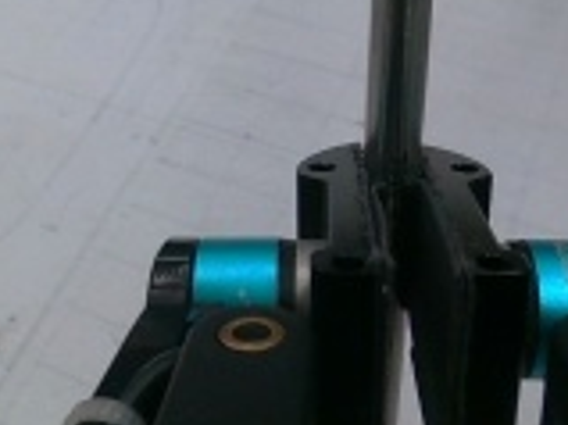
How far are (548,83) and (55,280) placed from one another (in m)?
0.186

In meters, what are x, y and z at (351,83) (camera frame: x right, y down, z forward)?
(0.025, -0.048, 0.286)

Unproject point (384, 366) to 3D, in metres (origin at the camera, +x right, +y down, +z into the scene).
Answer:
(0.011, 0.016, 0.082)

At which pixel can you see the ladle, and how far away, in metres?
(405,16), 0.091 metres

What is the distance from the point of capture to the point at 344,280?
0.079 meters

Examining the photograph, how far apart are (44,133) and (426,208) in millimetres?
218

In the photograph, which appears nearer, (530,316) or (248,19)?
(530,316)

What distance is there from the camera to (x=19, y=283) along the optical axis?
250 mm

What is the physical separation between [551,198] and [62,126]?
174 millimetres

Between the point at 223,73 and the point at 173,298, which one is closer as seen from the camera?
the point at 173,298

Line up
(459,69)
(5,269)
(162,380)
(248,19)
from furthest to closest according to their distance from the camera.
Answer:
(248,19)
(459,69)
(5,269)
(162,380)

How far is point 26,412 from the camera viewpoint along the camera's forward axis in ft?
0.747

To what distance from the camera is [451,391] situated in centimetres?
8.1

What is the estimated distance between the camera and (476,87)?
0.924ft

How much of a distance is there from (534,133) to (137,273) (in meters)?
0.143

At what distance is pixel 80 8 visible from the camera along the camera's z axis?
31.7cm

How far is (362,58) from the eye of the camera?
11.51 inches

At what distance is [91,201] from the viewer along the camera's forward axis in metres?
0.266
